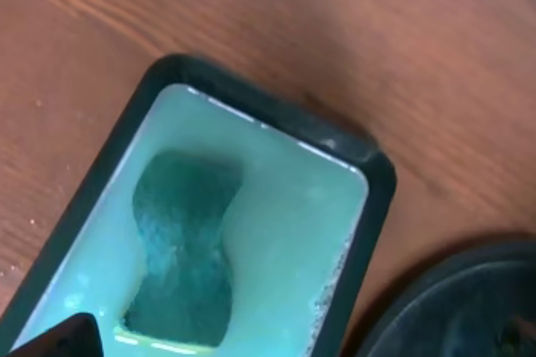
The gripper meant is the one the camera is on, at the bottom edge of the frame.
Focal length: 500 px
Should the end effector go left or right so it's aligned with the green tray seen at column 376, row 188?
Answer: right
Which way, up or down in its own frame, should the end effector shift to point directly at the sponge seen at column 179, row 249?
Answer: down
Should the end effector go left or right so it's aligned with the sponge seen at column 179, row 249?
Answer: left
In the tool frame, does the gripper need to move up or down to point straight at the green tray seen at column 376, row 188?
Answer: down
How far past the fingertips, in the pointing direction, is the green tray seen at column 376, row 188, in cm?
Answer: 26.2 cm
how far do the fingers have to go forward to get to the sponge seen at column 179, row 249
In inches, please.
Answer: 7.4 in
